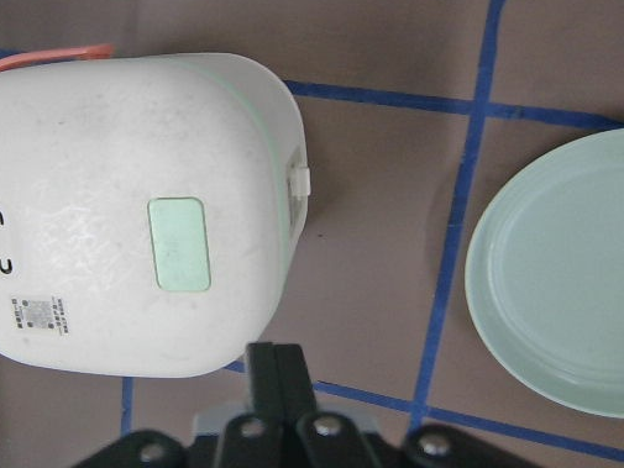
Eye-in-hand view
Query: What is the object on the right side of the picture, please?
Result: A plate
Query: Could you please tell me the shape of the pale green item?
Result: Round
Query: Work out how far the cooker at (79,183) is from the camera's viewpoint. Report lengths in millimetres.
Result: 265 millimetres
Query: How far does the button at (179,243) lie from the point of view of this shot? Report lengths in millimetres.
Result: 261 millimetres
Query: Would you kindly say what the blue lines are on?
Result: The blue lines are on the brown surface.
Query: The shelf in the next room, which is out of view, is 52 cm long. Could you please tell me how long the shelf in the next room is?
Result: The shelf in the next room is 52 cm long.
